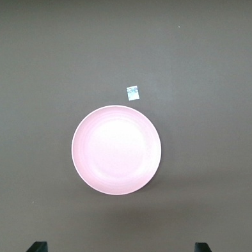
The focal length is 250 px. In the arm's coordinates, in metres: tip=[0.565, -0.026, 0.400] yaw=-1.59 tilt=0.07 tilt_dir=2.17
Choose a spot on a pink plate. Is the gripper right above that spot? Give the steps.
Pink plate: at (116, 149)
Going straight down, the gripper lands at: (143, 158)
Gap right in the image ≈ -0.059 m
Gap up in the image ≈ 0.022 m
Image right, in the arm's axes = (cos(yaw), sin(yaw)) = (cos(-1.59), sin(-1.59)) = (-0.019, -1.000)
Image up, in the arm's axes = (-sin(yaw), cos(yaw)) = (1.000, -0.019)
Move = gap right · image right + gap up · image up = -0.059 · (-0.019, -1.000) + 0.022 · (1.000, -0.019) = (0.023, 0.059) m
Target = tip + move = (0.565, -0.026) + (0.023, 0.059) = (0.588, 0.033) m
Length of the move = √(0.023² + 0.059²) = 0.063 m
Lined up (within 0.02 m)? 0.063 ≥ 0.02, so no
